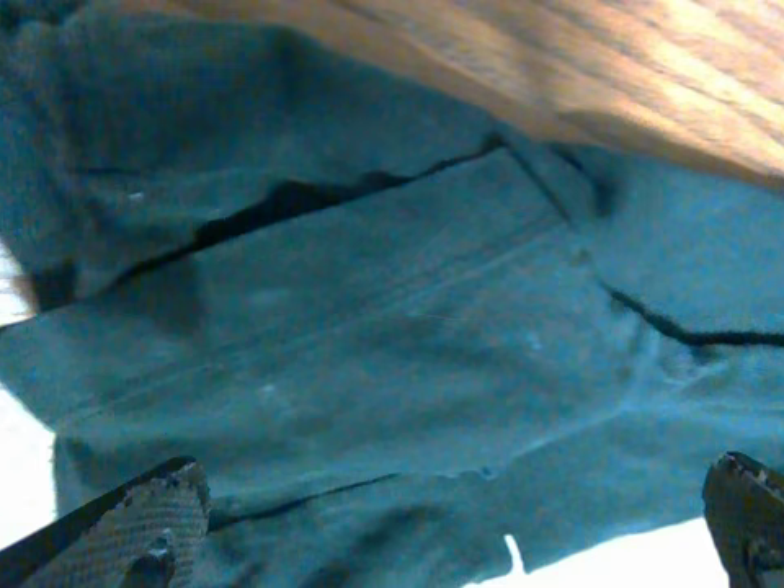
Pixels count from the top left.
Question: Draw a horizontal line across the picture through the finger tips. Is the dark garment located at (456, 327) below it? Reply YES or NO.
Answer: NO

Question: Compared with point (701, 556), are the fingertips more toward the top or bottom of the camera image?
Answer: top

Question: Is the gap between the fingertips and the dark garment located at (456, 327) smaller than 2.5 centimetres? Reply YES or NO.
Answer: NO

